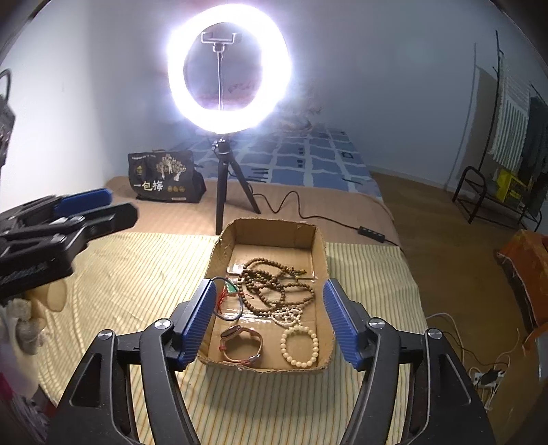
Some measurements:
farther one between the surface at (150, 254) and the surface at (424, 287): The surface at (424, 287).
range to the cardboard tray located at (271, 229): 40.0 cm.
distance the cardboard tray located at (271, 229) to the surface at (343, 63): 147.7 cm.
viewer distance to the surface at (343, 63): 110.8 cm.
